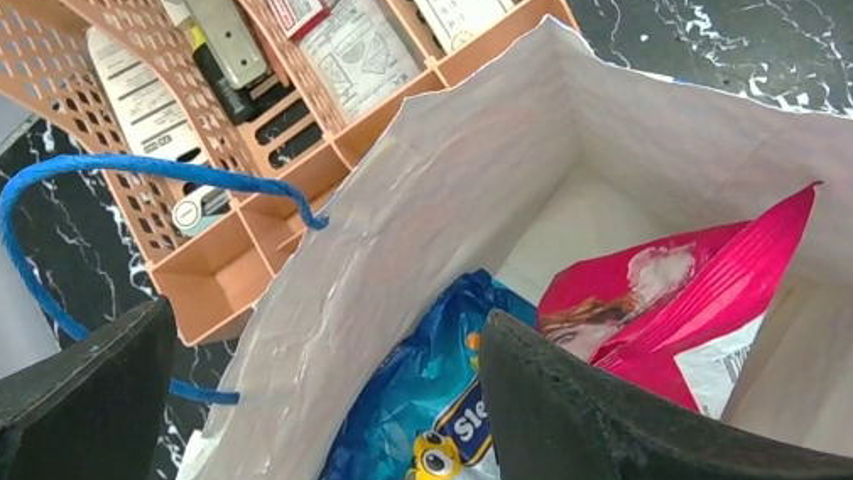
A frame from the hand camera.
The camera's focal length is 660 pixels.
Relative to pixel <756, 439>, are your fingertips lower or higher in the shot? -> higher
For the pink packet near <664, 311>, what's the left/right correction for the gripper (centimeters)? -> 11 centimeters right
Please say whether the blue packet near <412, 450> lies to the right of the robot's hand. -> yes
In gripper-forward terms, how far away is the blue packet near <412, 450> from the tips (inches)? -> roughly 3 inches
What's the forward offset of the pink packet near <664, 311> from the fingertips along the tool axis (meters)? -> roughly 0.04 meters
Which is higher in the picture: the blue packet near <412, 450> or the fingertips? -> the fingertips
